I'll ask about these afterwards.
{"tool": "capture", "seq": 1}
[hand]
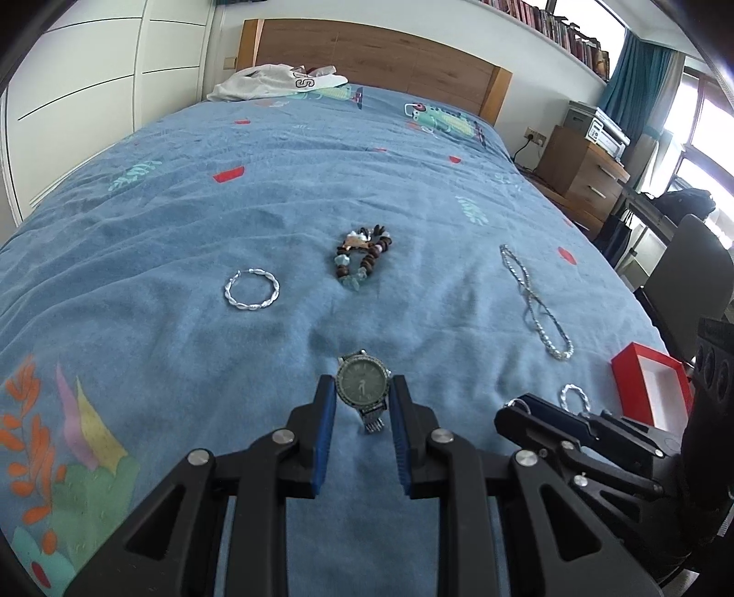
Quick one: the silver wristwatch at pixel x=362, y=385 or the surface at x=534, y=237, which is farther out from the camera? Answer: the surface at x=534, y=237
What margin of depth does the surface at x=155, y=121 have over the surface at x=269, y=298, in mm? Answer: 375 mm
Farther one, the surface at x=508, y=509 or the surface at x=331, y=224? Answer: the surface at x=331, y=224
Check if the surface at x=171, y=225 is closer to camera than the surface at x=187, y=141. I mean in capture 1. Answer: yes
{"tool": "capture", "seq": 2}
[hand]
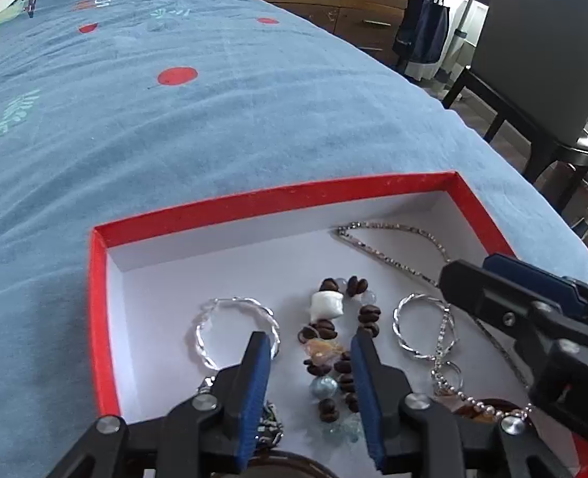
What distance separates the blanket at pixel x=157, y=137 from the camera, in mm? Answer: 224 mm
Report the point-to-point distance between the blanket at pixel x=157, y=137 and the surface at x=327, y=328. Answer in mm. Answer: 187 mm
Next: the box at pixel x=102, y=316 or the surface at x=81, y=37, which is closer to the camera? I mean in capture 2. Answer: the box at pixel x=102, y=316
